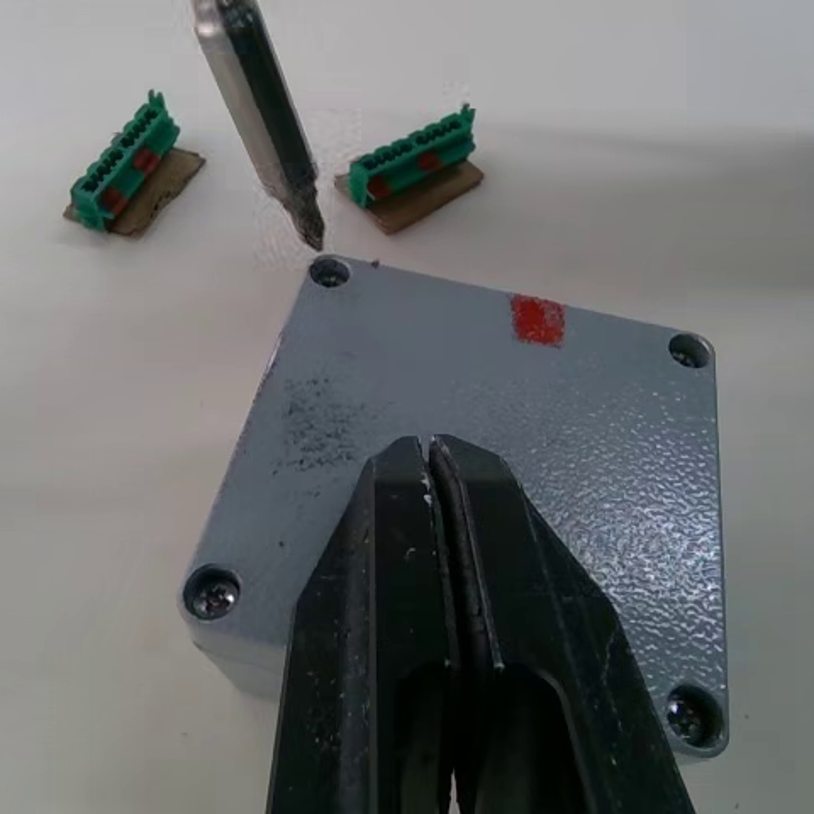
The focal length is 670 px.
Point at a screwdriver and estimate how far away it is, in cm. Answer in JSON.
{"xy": [231, 29], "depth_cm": 9.1}
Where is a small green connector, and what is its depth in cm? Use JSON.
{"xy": [129, 160], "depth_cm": 19.2}
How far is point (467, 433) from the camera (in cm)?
10.6
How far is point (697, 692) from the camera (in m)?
0.088
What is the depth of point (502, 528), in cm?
7.9
